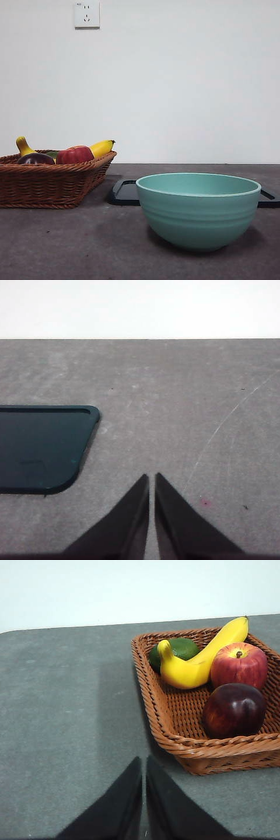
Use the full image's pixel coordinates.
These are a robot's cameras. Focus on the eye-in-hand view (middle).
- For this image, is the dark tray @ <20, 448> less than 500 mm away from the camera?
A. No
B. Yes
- B
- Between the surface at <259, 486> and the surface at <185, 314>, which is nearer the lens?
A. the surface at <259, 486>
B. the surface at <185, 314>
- A
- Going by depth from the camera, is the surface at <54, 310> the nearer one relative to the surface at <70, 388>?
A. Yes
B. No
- B
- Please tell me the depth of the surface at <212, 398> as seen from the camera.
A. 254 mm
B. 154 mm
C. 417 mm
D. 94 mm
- C
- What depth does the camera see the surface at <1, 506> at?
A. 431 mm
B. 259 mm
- B
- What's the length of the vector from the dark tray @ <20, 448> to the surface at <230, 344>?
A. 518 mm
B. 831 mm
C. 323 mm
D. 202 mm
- A
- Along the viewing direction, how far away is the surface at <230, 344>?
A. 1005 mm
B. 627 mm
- B
